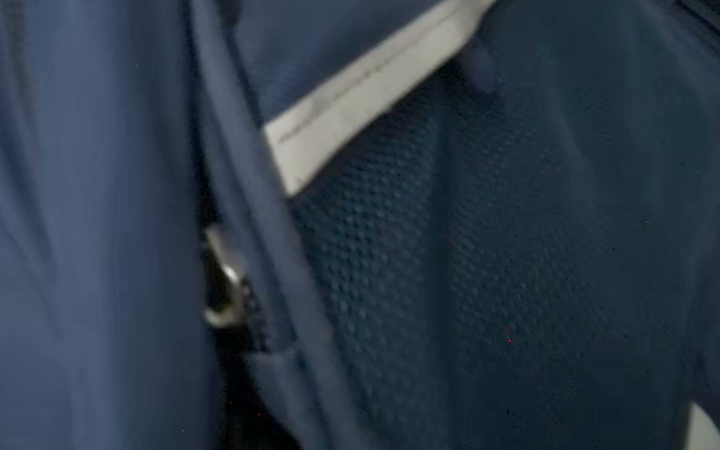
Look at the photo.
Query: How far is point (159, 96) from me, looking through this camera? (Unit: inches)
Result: 2.9
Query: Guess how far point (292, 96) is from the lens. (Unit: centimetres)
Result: 8.7
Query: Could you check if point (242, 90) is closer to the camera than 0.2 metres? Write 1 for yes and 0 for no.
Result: 1
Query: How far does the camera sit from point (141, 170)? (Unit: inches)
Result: 2.8
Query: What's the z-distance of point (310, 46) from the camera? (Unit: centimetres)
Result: 9.0
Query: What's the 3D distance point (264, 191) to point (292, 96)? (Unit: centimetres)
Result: 1.4
